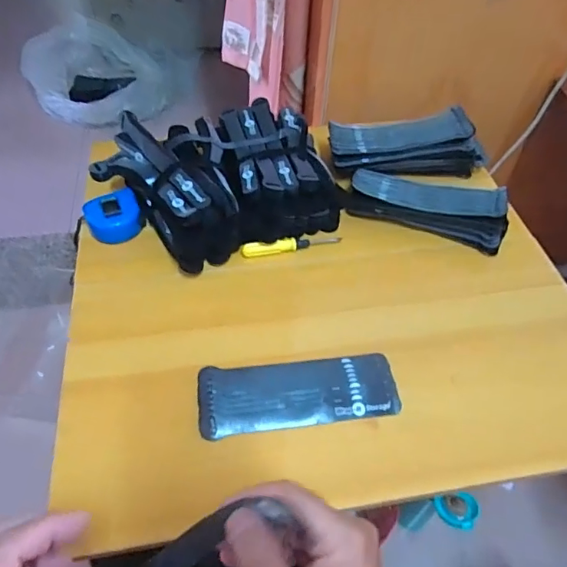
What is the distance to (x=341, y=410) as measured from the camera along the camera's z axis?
0.501 metres

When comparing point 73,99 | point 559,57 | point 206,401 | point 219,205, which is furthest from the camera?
point 73,99

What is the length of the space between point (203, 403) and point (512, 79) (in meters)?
0.821

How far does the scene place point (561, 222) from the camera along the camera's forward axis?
95.2cm

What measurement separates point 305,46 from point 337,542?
0.895 meters

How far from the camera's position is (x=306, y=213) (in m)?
0.635

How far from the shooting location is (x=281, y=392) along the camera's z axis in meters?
0.513

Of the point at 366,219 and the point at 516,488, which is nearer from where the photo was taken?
the point at 366,219

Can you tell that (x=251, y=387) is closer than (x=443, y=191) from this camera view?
Yes

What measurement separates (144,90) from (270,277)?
1.317 meters

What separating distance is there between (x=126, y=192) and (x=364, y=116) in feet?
1.530

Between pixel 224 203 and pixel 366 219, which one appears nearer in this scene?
pixel 224 203

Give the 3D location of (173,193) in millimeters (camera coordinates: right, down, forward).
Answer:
(-130, -106, 589)

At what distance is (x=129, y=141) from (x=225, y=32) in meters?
0.517

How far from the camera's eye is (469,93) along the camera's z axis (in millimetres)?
924

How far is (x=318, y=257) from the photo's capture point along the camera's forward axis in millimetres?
637

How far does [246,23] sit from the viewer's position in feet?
3.238

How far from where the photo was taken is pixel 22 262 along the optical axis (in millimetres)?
1235

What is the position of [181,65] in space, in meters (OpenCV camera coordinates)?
(-0.381, -0.814, 1.859)

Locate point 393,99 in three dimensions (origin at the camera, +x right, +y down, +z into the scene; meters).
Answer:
(0.198, -0.332, 0.897)

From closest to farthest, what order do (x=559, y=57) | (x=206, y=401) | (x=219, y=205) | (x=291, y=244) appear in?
(x=206, y=401), (x=219, y=205), (x=291, y=244), (x=559, y=57)

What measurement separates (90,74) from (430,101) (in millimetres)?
1290

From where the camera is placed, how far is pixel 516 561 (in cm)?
91.3
